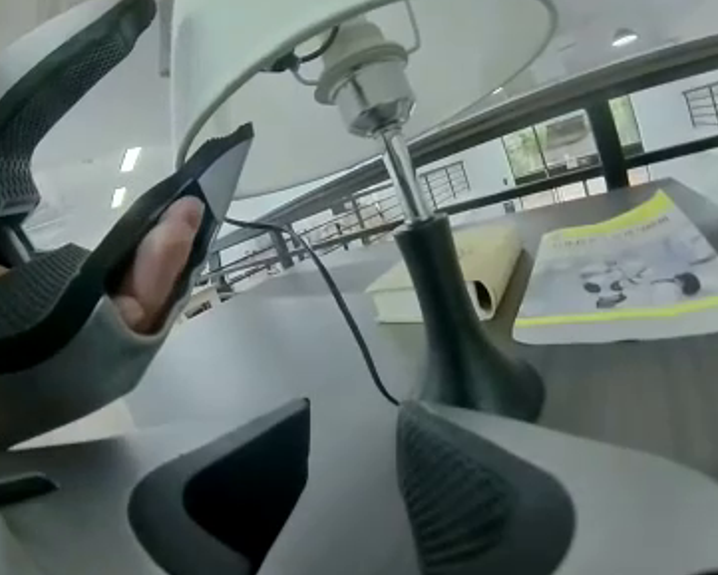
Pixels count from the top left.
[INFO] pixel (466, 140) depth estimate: 0.750 m.
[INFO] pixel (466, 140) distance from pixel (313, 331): 0.671 m.
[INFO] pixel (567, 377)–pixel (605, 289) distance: 0.101 m.
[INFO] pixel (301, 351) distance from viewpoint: 0.405 m.
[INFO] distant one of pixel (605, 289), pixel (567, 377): Pixel (605, 289).
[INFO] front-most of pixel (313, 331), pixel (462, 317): Pixel (462, 317).
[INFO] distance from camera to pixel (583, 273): 0.262 m.
